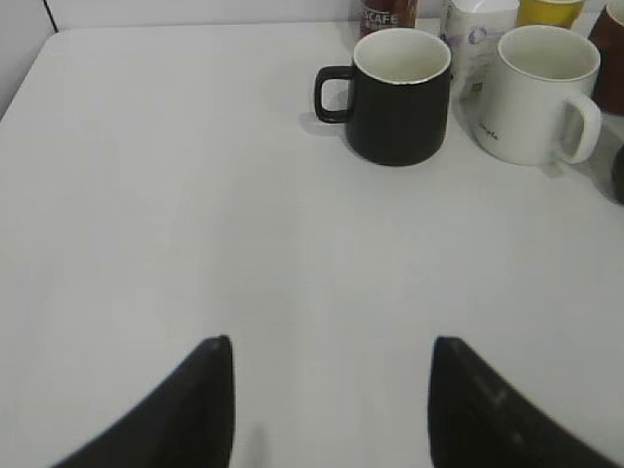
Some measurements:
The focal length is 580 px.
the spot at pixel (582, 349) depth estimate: 0.378 meters
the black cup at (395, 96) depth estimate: 0.453 meters
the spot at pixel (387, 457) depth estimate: 0.336 meters
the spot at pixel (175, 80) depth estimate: 0.599 meters
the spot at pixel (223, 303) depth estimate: 0.411 meters
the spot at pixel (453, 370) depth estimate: 0.101 meters
